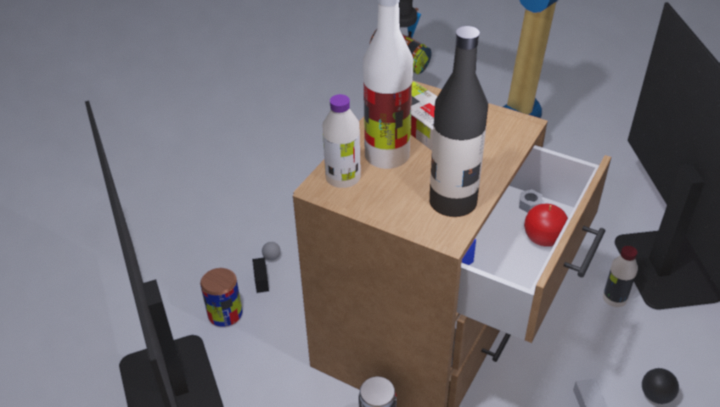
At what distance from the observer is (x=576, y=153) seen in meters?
2.04

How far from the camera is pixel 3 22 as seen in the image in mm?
2581

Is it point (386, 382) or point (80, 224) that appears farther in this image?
point (80, 224)

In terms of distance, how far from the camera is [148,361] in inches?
61.94

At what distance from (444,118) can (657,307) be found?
822mm

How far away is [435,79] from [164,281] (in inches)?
39.75

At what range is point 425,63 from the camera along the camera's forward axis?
6.781 feet

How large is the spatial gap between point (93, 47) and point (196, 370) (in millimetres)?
1321

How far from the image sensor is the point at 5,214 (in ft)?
6.27

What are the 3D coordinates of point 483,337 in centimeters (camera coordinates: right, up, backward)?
(22.9, -25.0, -146.8)

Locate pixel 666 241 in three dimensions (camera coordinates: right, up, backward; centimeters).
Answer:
(64.4, -7.9, -166.0)

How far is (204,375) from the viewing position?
1547 mm

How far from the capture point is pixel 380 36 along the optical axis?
1.16 meters

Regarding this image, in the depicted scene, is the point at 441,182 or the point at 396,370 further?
the point at 396,370

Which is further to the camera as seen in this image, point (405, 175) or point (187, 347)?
point (187, 347)

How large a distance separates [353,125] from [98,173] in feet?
3.44

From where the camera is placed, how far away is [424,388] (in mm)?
1409

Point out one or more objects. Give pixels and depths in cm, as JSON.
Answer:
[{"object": "ball", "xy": [271, 251], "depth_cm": 175.3}, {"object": "nut", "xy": [527, 197], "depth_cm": 144.6}]
